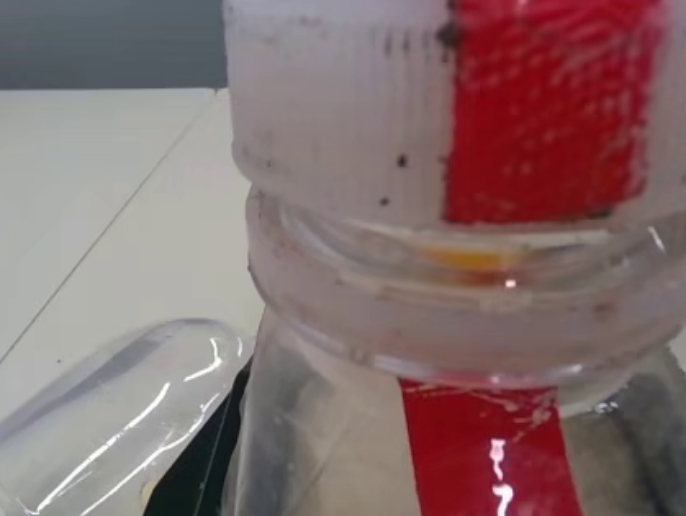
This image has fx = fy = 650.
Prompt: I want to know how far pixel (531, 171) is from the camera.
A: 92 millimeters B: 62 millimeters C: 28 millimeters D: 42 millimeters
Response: B

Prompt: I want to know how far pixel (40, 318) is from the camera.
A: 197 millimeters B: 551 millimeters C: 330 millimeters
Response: C

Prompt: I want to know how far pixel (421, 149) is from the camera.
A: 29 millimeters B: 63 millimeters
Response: B

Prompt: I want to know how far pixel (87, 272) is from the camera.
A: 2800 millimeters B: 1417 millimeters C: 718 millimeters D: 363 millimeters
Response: D

